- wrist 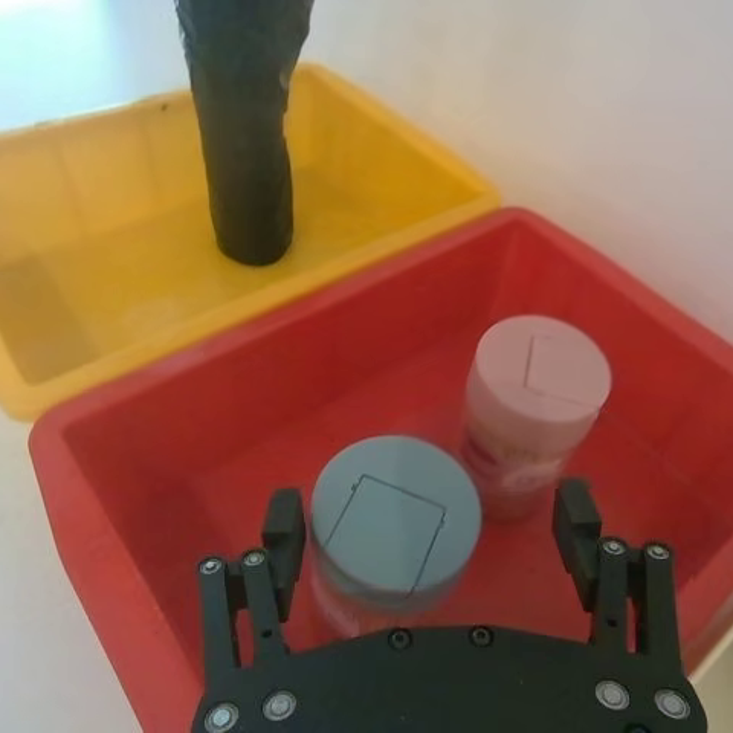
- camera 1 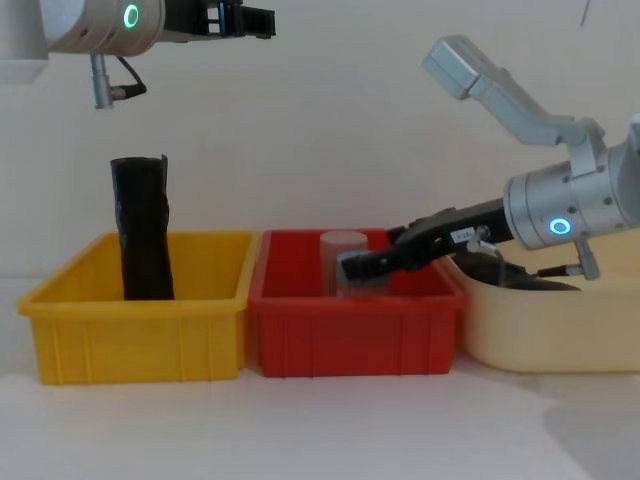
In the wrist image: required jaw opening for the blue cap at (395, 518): 47 mm
